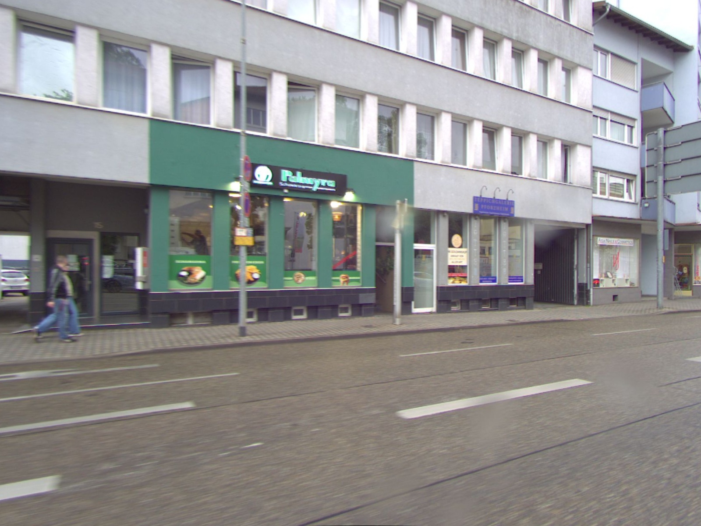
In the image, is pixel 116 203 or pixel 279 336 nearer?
pixel 279 336

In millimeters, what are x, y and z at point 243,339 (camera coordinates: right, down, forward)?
(-2407, 1647, 9824)

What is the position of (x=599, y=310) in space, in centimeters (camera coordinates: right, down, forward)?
(1023, 186, 1729)

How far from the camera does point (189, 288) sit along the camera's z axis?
1148 centimetres

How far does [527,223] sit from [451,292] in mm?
4897

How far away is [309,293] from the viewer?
13.1 metres

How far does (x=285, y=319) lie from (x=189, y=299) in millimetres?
2654

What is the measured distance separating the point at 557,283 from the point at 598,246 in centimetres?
283

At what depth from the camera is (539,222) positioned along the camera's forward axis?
18.6 metres

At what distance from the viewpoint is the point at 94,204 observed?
12.1m

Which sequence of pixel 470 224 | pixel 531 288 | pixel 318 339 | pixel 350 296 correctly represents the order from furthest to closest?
1. pixel 531 288
2. pixel 470 224
3. pixel 350 296
4. pixel 318 339

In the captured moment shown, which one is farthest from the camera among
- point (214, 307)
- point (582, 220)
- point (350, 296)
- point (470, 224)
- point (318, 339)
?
point (582, 220)

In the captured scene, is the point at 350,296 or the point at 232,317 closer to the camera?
the point at 232,317

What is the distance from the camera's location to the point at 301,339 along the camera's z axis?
33.6 ft

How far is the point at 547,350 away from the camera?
804 cm

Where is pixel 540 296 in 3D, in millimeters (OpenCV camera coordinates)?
(9562, 1600, 21266)

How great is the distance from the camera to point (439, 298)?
51.1 ft

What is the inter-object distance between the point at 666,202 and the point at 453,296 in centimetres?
1480

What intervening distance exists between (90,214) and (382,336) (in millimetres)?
8604

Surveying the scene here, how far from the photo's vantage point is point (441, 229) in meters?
15.5

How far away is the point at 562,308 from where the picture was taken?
17213 mm

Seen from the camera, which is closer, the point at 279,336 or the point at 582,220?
the point at 279,336

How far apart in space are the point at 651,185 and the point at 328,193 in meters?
16.2
